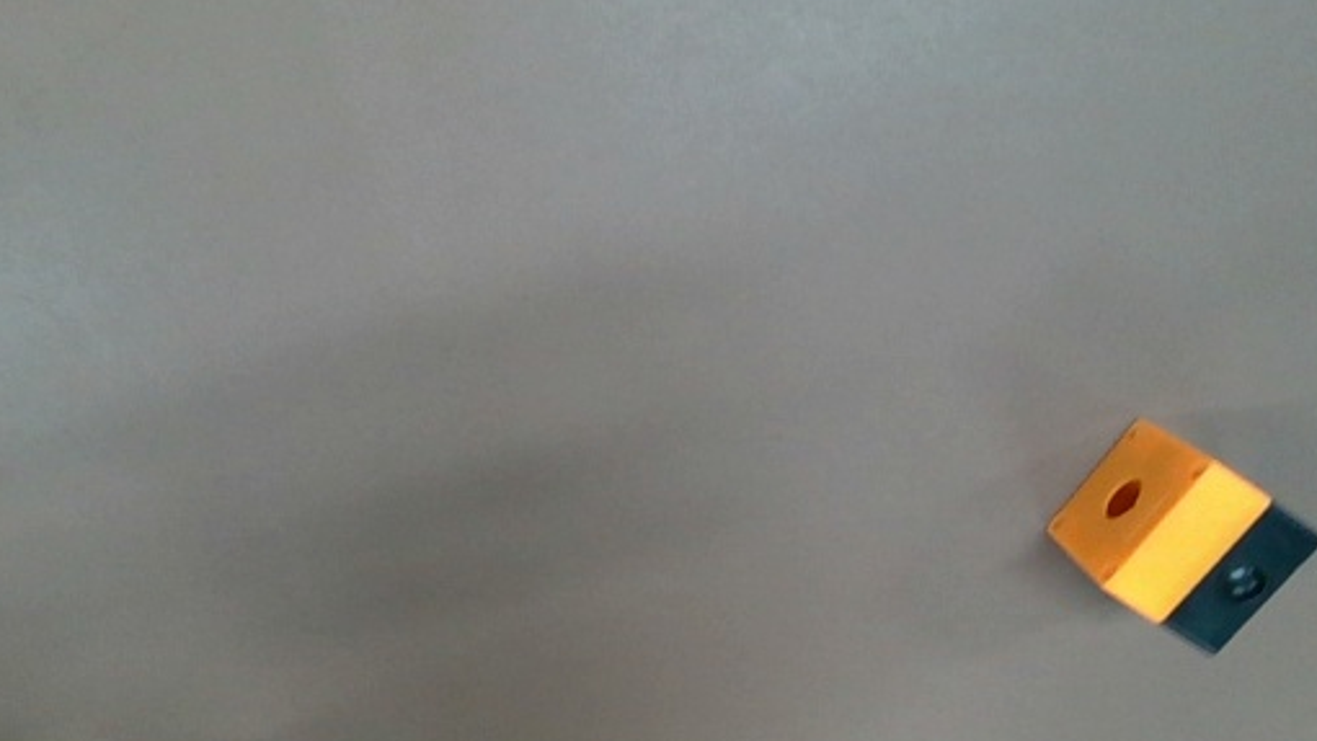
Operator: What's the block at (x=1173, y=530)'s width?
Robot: 9.5 centimeters
